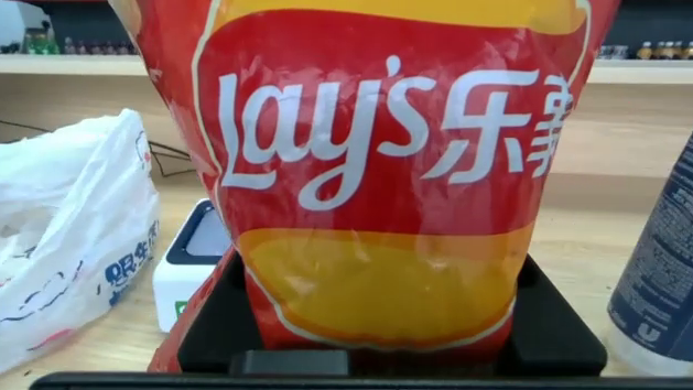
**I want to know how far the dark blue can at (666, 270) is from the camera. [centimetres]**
21.8

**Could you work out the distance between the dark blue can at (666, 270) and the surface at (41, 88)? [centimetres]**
80.5

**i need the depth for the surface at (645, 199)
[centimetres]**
49.1

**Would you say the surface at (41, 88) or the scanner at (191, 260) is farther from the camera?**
surface at (41, 88)

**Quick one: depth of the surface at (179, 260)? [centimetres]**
27.4

